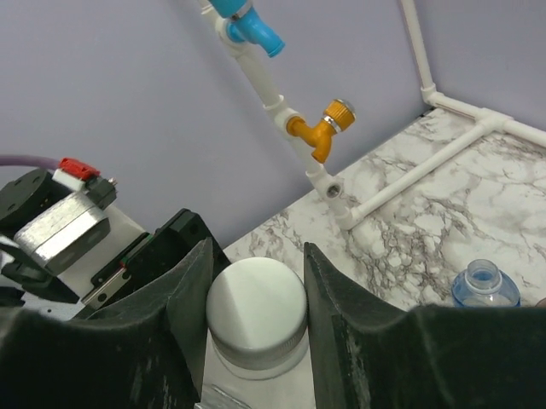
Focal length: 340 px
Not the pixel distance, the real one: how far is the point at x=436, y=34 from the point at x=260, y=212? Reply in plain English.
They're about 55.9 cm apart.

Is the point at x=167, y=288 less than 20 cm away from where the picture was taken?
Yes.

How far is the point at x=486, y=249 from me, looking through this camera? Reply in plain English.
It's roughly 53.6 cm from the lens.

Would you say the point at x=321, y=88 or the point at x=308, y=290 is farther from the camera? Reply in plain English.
I think the point at x=321, y=88.

